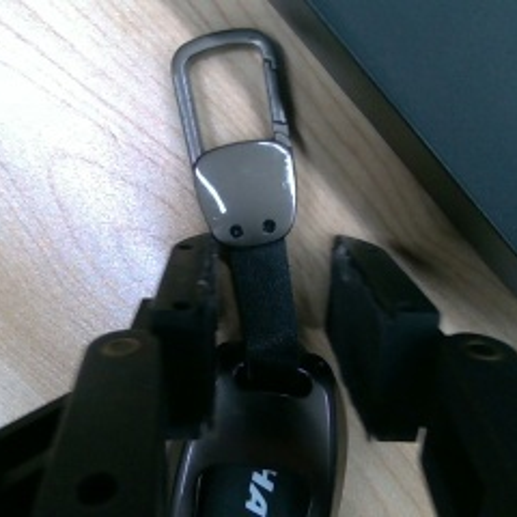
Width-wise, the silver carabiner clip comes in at 21 millimeters.
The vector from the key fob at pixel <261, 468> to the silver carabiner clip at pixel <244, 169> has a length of 55 millimeters.
